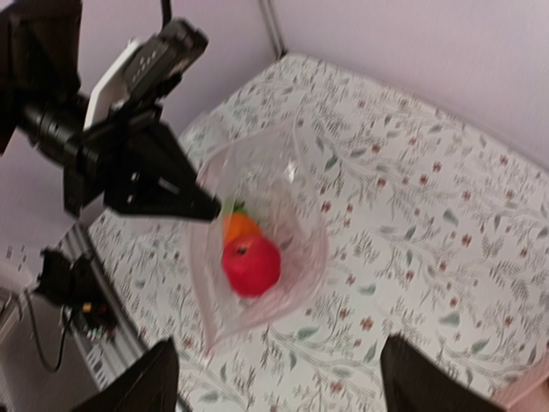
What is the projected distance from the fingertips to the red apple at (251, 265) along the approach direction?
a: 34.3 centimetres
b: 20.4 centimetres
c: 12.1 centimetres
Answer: b
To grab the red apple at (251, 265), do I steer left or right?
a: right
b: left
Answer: b
